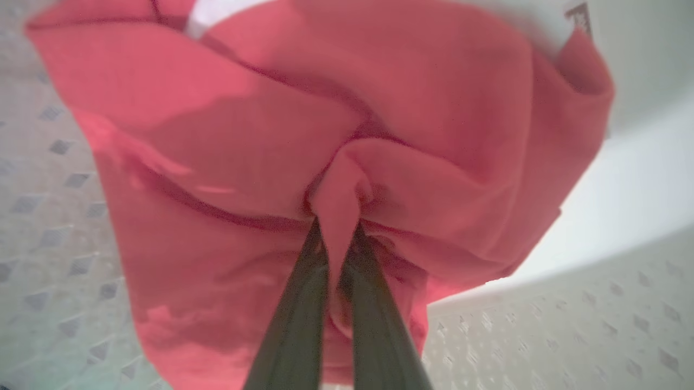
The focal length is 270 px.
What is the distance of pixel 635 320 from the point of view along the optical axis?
0.407 feet

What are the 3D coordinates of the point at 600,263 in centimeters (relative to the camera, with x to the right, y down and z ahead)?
(13.5, 4.0, 13.5)

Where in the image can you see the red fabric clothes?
[433, 108]

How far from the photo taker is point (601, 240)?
128 mm

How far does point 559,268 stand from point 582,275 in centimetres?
1.6

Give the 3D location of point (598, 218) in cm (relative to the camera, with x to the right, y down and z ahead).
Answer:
(12.2, 1.5, 12.3)

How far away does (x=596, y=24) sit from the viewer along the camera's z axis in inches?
3.64

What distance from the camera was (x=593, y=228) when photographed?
0.126m

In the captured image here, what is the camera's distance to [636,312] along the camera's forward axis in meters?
0.125

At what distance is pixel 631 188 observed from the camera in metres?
0.114

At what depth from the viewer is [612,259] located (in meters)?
0.133

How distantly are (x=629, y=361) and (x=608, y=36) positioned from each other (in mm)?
146

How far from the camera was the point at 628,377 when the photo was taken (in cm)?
11.2
